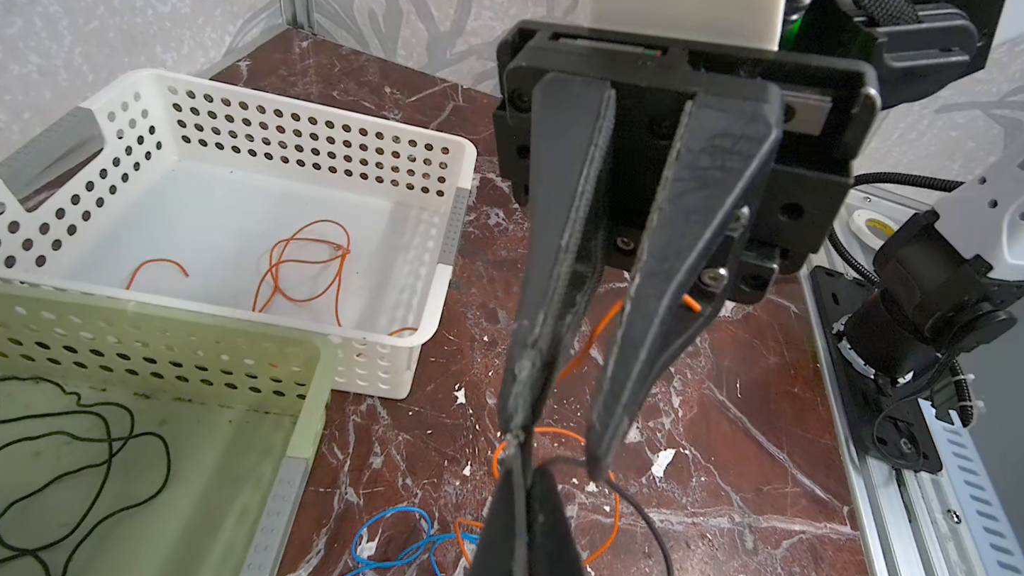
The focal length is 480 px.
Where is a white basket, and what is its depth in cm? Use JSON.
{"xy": [207, 167], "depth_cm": 45.4}
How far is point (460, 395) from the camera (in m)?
0.358
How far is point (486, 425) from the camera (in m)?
0.347
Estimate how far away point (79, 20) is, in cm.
44.4
